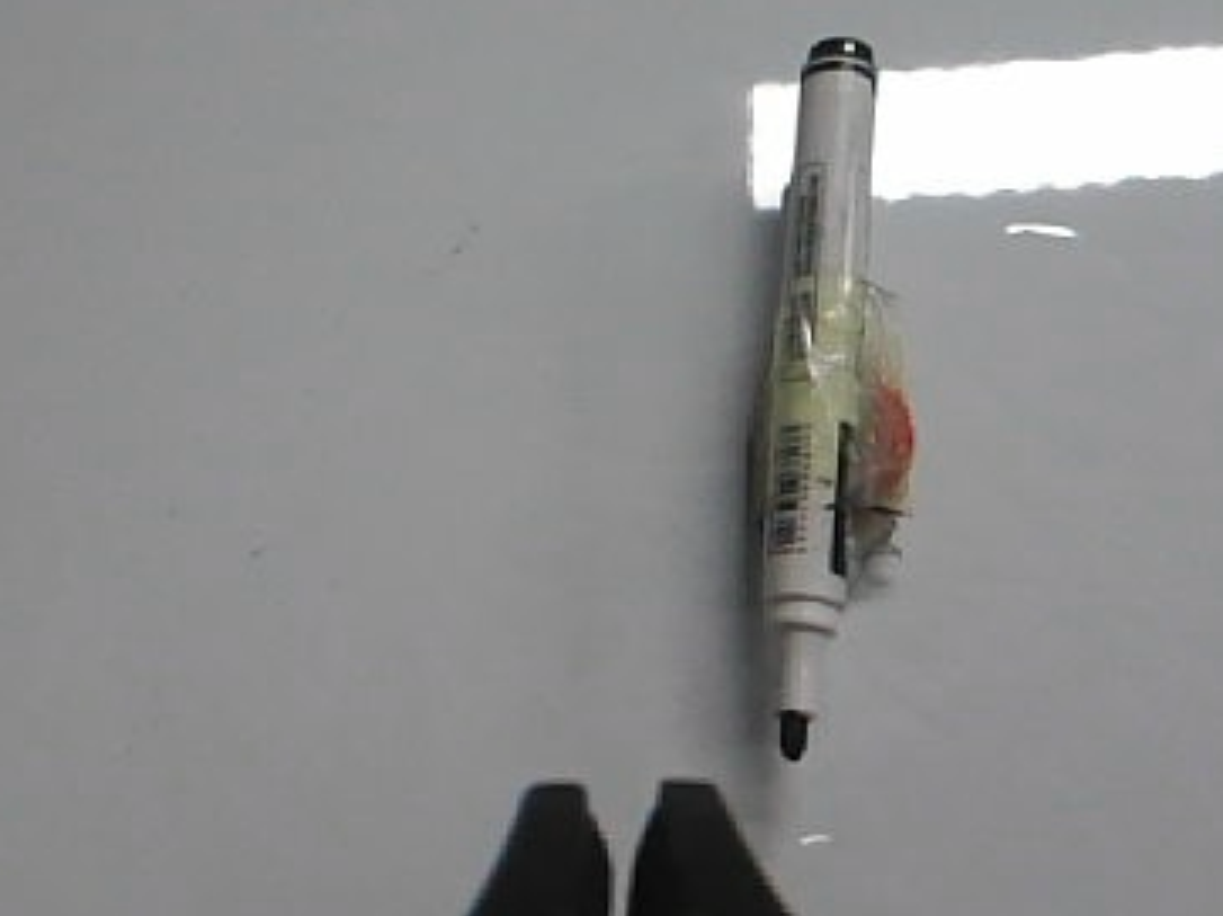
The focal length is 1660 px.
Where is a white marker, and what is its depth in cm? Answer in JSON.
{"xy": [809, 414], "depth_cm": 29.2}
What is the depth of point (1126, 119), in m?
0.343
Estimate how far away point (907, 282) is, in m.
0.329
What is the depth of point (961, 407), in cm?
31.9
